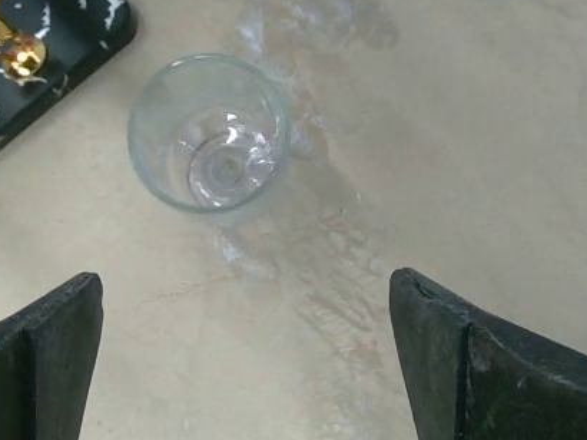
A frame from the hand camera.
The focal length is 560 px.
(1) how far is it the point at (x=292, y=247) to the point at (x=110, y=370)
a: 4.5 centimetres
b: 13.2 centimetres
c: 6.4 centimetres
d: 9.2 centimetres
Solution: b
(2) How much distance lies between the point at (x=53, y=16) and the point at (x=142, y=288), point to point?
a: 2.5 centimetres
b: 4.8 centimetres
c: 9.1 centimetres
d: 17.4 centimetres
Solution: d
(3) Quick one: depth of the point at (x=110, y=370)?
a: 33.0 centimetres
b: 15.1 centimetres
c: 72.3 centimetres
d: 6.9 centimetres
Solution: a
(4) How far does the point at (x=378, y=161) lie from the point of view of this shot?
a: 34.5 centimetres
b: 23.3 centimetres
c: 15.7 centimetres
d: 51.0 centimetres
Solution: a
